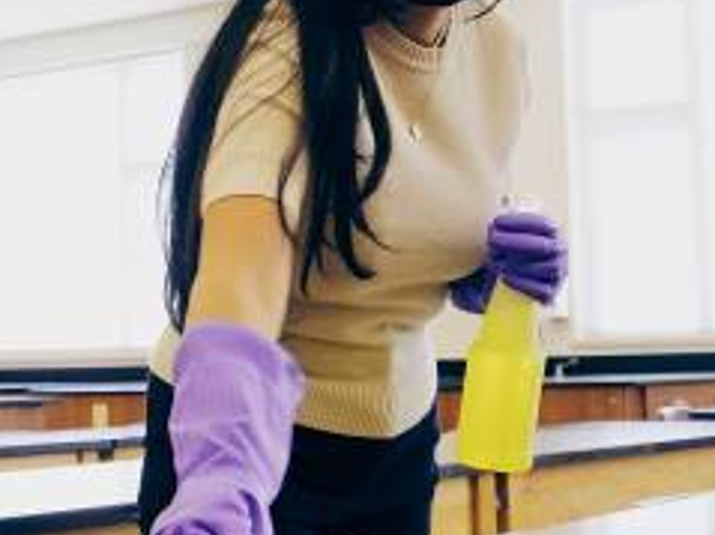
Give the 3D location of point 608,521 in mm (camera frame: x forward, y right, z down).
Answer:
(1513, 241, 244)

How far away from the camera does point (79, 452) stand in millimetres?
3589

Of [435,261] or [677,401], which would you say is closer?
[435,261]

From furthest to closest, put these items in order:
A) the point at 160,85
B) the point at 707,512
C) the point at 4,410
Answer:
the point at 160,85 > the point at 4,410 > the point at 707,512

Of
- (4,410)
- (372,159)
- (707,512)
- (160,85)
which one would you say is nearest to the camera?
(372,159)

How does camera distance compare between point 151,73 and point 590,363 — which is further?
point 151,73

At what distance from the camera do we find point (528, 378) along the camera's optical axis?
48.9 inches

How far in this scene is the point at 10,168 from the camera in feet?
30.7

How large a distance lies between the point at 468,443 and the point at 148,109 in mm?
7662

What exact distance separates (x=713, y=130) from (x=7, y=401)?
3.05 meters

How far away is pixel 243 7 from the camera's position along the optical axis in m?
1.18

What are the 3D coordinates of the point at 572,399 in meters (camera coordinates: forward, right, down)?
(6.12, 0.84, 0.51)

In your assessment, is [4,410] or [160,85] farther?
[160,85]

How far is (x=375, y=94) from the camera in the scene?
117cm

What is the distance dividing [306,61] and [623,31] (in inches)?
235

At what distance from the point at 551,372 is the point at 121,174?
120 inches

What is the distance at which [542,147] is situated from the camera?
707 centimetres

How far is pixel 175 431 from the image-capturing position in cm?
101

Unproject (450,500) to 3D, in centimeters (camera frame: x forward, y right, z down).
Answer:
(289, 17, 42)

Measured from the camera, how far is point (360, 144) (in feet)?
3.83

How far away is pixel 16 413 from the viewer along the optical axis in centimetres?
602

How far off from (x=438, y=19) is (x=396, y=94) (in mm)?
94

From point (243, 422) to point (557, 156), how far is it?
6.12 metres
